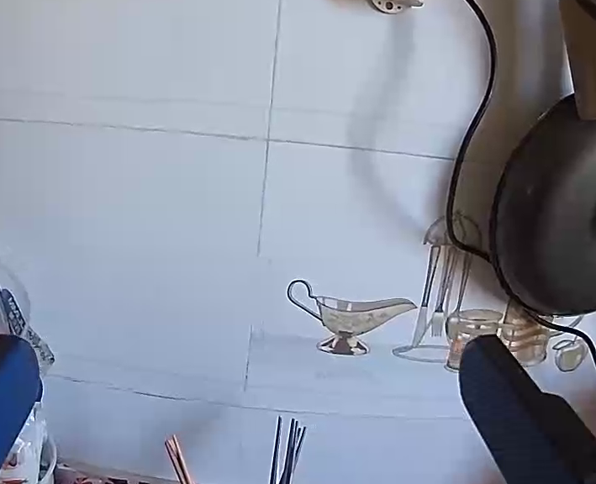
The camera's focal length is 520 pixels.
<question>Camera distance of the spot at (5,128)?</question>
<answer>Around 47.4 centimeters.</answer>
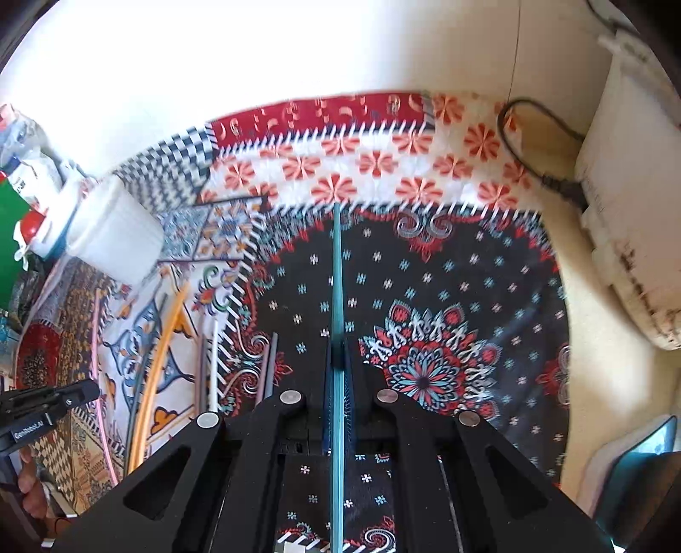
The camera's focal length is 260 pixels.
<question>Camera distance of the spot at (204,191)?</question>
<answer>Around 26.4 centimeters.</answer>
